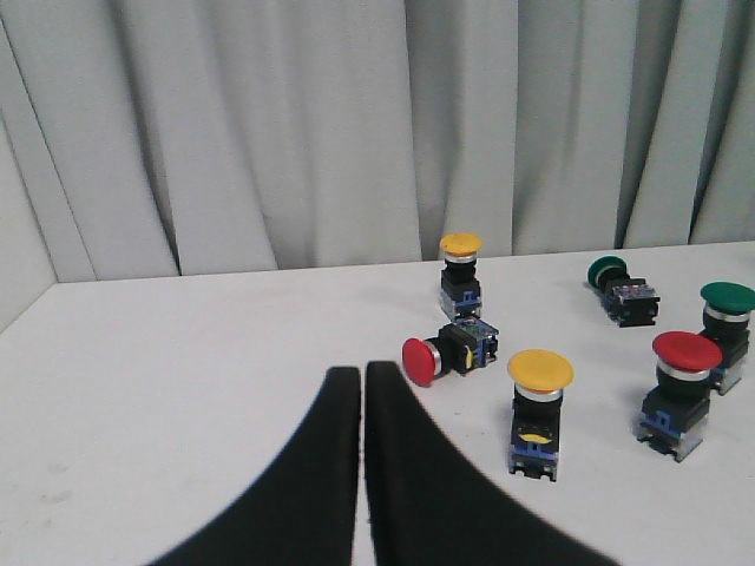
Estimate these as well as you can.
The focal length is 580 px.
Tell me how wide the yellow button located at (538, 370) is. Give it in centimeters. roughly 4 cm
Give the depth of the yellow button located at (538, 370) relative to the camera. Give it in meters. roughly 0.34 m
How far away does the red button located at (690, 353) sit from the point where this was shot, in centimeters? roughly 36 cm
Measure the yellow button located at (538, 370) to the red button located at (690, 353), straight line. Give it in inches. roughly 4 in
